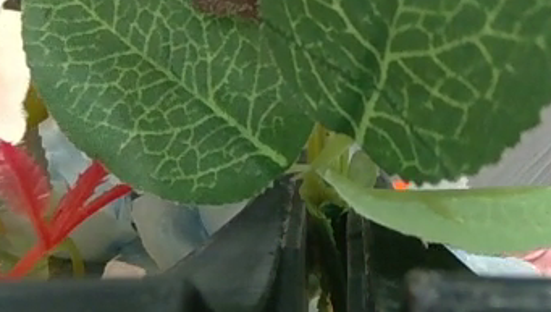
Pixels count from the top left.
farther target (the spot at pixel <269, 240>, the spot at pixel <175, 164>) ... the spot at pixel <175, 164>
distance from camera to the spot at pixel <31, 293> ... 3.8 cm
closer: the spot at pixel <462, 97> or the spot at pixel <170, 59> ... the spot at pixel <462, 97>
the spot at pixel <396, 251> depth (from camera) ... 9.3 cm
